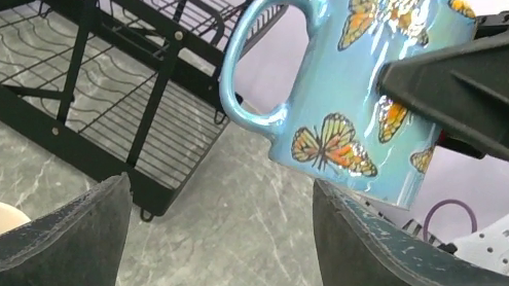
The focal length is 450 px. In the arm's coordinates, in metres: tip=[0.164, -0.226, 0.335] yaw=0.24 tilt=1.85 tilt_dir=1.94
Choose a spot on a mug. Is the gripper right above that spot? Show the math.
Mug: at (347, 137)
Where the gripper would land: below the picture
Offset right in the picture ≈ 0.064 m
Offset up in the picture ≈ 0.069 m
Picture right, in the arm's axes = (cos(yaw), sin(yaw)) = (cos(0.24), sin(0.24)) = (0.971, 0.238)
Picture up, in the arm's axes = (-sin(yaw), cos(yaw)) = (-0.238, 0.971)
Move = offset right · picture right + offset up · picture up = 0.064 · (0.971, 0.238) + 0.069 · (-0.238, 0.971) = (0.046, 0.082) m
Target = tip + move = (0.164, -0.226) + (0.046, 0.082) = (0.210, -0.144) m
Distance to move = √(0.046² + 0.082²) = 0.094 m
Lined up (within 0.02 m)? 0.094 ≥ 0.02, so no
